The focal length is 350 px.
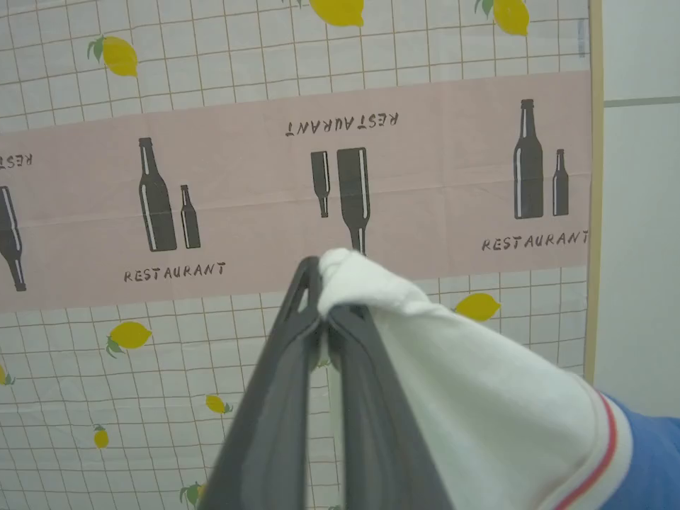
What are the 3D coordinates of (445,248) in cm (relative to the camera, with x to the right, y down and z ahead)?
(16.9, -1.2, 58.0)

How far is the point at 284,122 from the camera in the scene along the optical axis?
0.526 meters

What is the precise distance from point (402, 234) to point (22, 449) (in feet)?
2.732

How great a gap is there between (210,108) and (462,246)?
1.499 ft

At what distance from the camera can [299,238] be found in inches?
22.15

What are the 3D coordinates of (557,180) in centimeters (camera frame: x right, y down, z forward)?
(34.1, -11.9, 56.9)

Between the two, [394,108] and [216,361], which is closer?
[394,108]

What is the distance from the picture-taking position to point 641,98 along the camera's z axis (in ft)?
2.415

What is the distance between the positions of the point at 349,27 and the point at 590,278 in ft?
1.831

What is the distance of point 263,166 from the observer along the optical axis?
0.536m

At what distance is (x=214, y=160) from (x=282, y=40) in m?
0.209

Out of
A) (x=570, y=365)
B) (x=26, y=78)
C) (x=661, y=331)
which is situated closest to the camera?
(x=26, y=78)

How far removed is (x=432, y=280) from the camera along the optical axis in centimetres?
58.9

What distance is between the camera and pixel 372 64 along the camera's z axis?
518 mm

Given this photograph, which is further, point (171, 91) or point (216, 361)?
point (216, 361)

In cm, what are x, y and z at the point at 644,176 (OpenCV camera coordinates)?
(64.6, -16.6, 76.6)

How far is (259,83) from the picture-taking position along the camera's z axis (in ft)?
1.680

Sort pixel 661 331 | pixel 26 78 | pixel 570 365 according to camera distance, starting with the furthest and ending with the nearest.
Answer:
pixel 661 331
pixel 570 365
pixel 26 78

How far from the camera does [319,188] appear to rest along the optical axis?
54.9cm

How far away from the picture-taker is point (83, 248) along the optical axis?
0.542m

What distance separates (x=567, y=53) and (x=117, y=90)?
2.278 feet

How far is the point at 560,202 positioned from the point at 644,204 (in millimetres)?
362

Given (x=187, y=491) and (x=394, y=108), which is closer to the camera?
(x=394, y=108)
